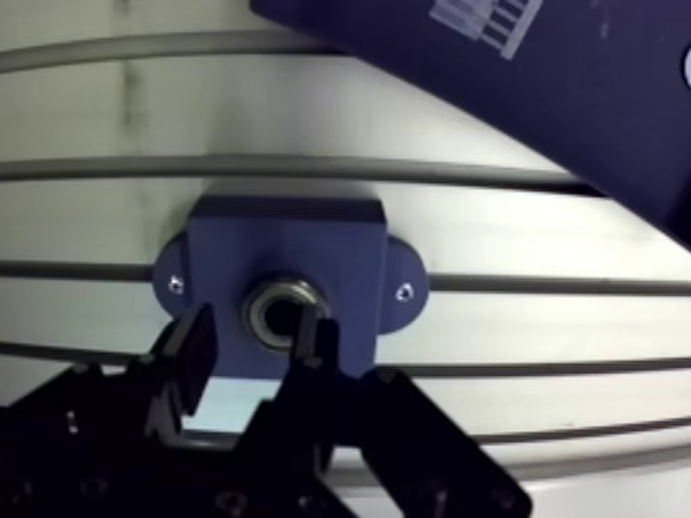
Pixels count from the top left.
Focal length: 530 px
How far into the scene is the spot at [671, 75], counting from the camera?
Close to 184 mm.
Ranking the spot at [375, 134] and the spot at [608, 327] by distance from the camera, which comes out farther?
The spot at [608, 327] sits farther back.
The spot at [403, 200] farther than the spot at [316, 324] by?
About 54 mm.
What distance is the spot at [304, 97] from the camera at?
Looks like 195 mm.
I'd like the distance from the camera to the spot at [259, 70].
Its depth is about 190 mm.
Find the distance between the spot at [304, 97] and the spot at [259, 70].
Looks like 20 mm.
